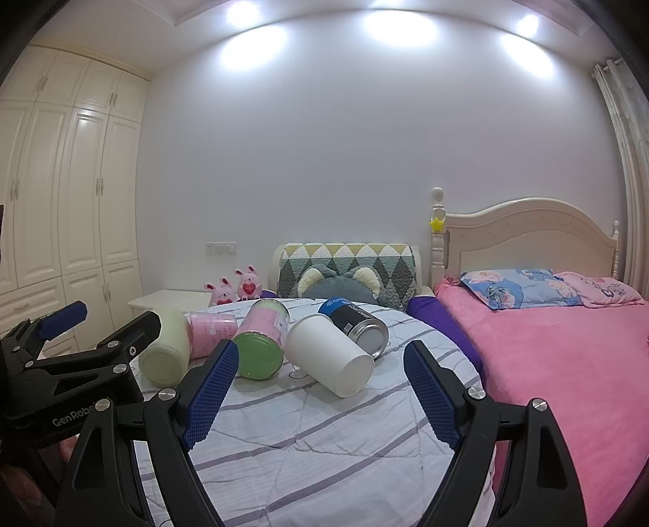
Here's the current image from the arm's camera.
**Question:** Does the white paper cup at (316,346) measure wider than 10 cm across? Reply YES or NO.
**Answer:** NO

**Question:** Let me know the depth of the white paper cup at (316,346).
**Answer:** About 25.4 cm

